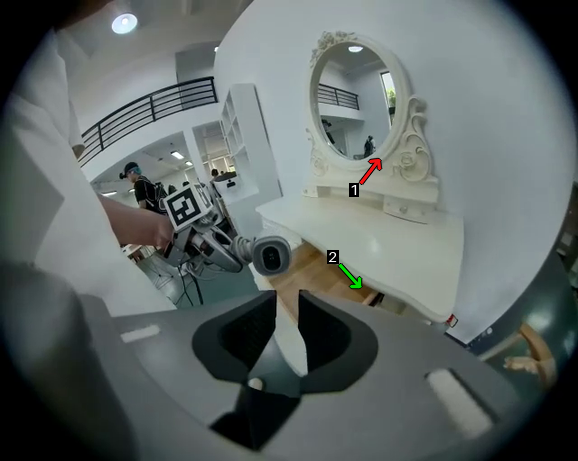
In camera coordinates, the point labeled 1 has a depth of 48.4 cm.
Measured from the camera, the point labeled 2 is 38.7 cm away.
